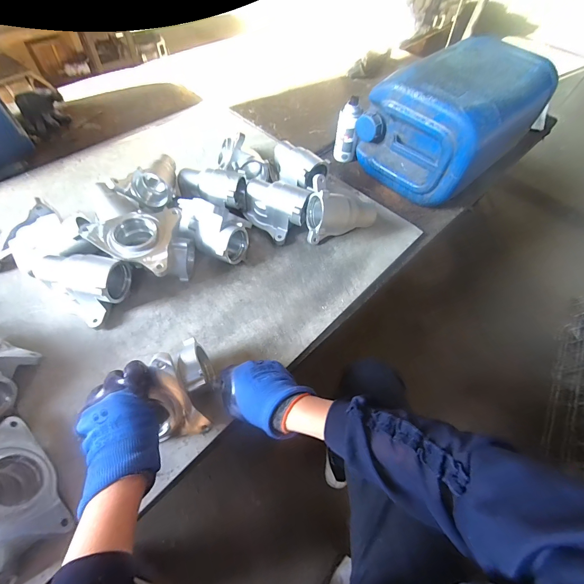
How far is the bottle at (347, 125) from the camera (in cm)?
81.6
